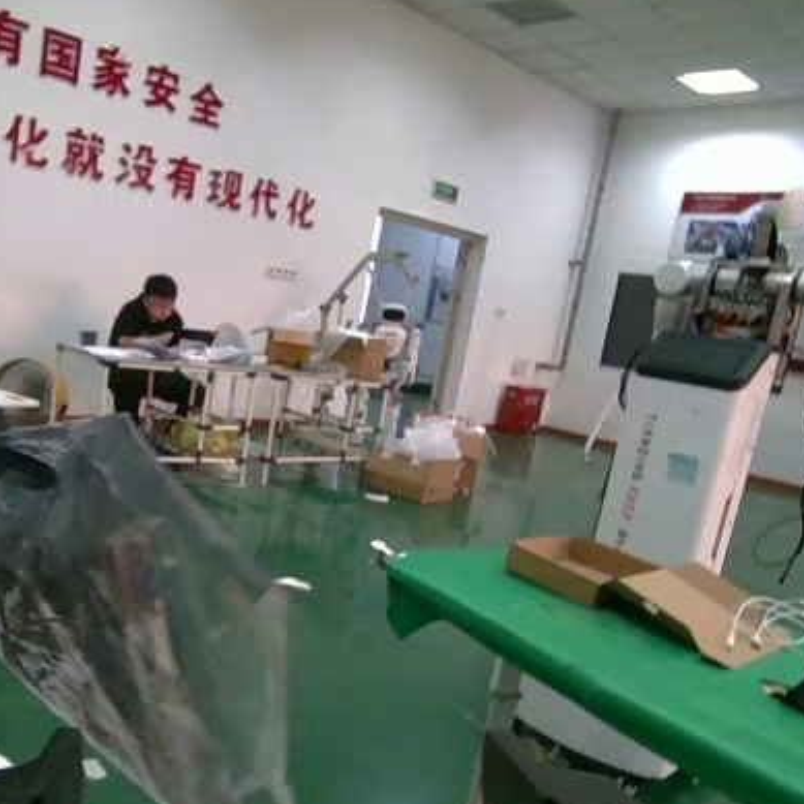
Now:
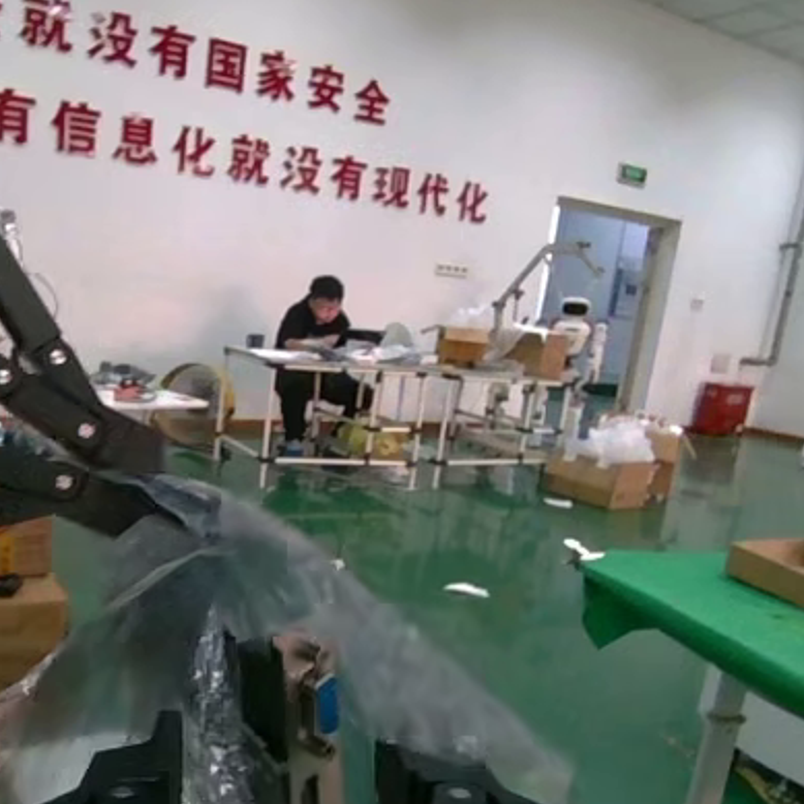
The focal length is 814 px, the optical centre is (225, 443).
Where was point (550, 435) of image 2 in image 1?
[370, 433]
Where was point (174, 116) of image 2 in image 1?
[6, 104]
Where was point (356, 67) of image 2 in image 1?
[192, 69]
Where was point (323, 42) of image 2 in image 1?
[160, 41]
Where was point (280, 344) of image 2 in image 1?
[113, 341]
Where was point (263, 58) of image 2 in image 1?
[99, 53]
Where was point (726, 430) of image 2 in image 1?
[523, 429]
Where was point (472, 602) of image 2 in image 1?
[298, 594]
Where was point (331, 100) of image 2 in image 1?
[167, 100]
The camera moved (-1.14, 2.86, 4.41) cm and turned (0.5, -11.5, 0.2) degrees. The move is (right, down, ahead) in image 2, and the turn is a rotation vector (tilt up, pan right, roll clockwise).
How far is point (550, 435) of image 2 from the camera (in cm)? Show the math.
Same point in image 1: (370, 433)
Lens distortion: small
Corrected for the turn = (370, 433) rotated by (-0.5, 11.5, -0.2) degrees = (547, 439)
Parallax in y = 439 - 435 = 4 px, too small to triangulate
Depth ≈ 567.0 cm
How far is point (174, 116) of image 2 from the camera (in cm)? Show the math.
Same point in image 1: (6, 104)
Lens distortion: small
Corrected for the turn = (6, 104) rotated by (-0.5, 11.5, -0.2) degrees = (174, 124)
Parallax in y = 124 - 116 = 8 px, too small to triangulate
Depth ≈ 552.1 cm
